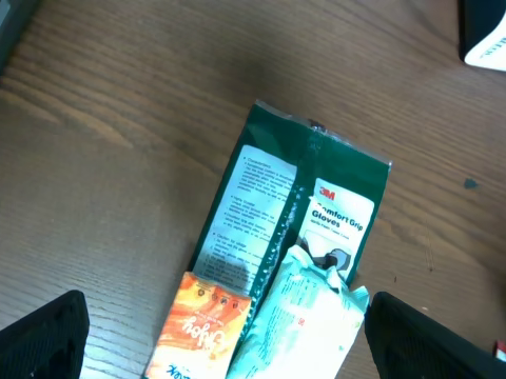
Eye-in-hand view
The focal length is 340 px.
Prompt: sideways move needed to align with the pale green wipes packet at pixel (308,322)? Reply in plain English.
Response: For the pale green wipes packet at pixel (308,322): 6.1 centimetres right.

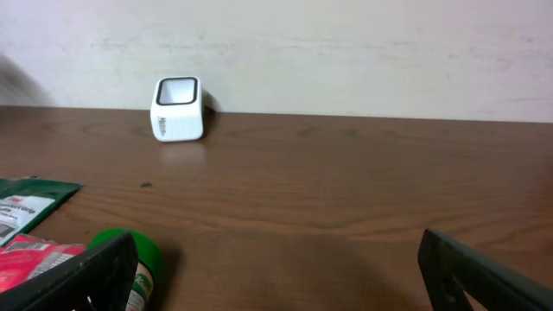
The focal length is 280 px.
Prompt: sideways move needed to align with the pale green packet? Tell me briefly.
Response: For the pale green packet: 31.7 centimetres left.

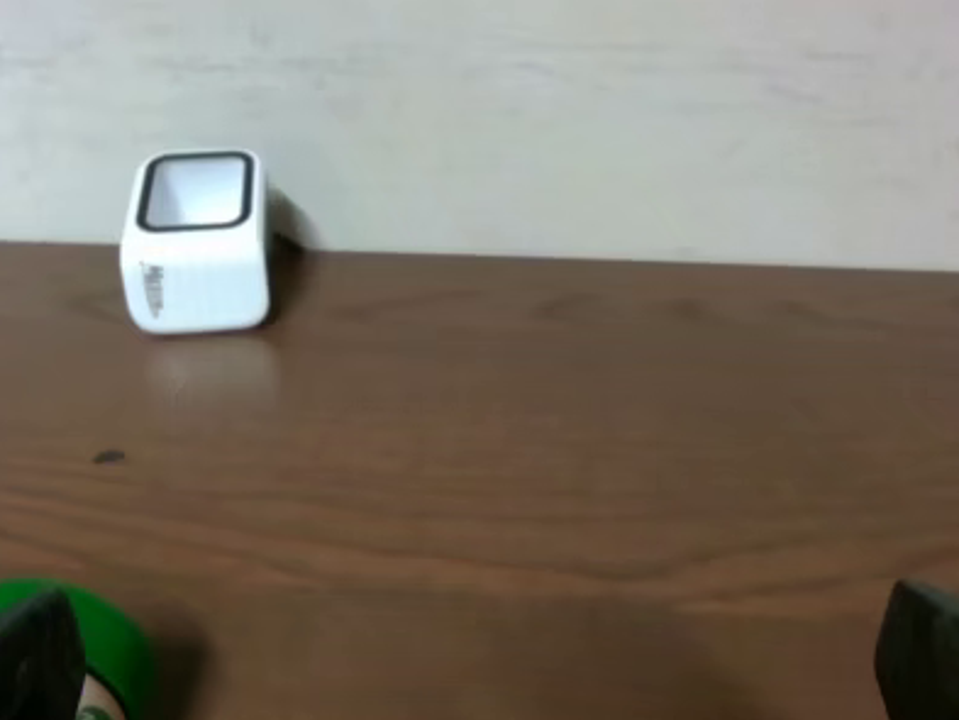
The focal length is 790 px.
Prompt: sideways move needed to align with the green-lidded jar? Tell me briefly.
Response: For the green-lidded jar: 10.5 centimetres left.

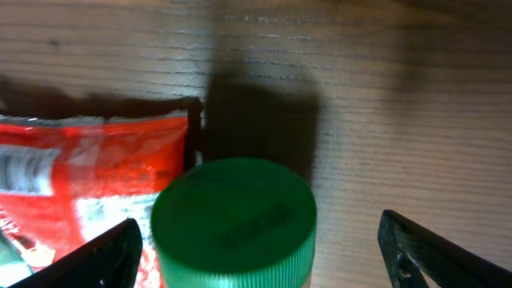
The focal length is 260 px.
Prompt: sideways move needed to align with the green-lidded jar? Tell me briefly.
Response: For the green-lidded jar: 0.7 centimetres left.

